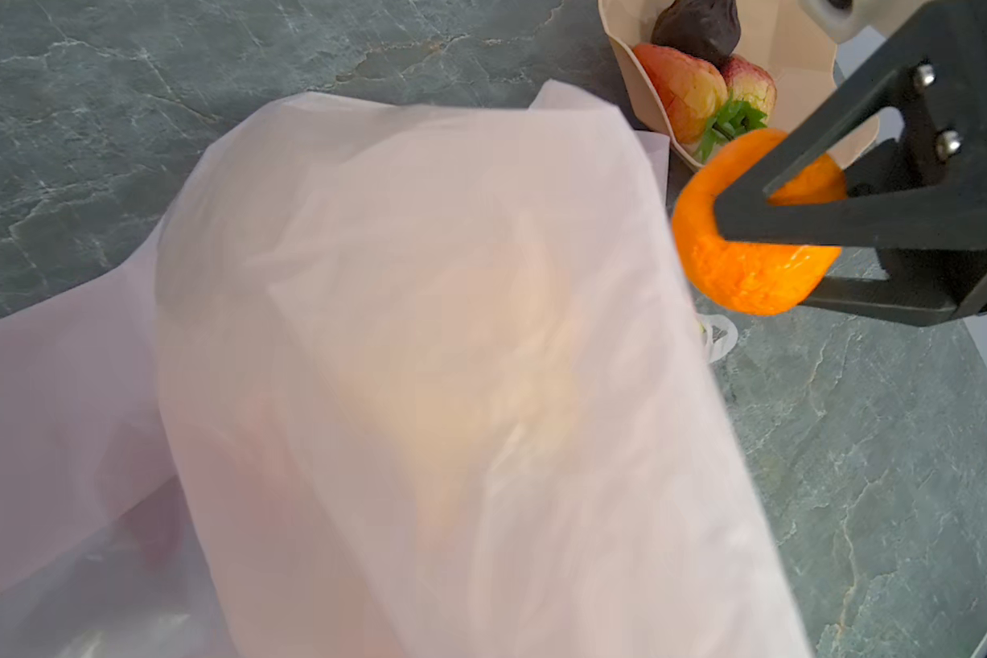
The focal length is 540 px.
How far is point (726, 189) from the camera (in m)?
0.18
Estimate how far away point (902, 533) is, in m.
0.41
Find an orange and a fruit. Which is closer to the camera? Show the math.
Orange: at (756, 277), depth ~ 17.8 cm
Fruit: at (697, 26), depth ~ 37.9 cm
Comparison: 17.8 < 37.9
Closer to the camera: orange
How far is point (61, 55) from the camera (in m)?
0.23
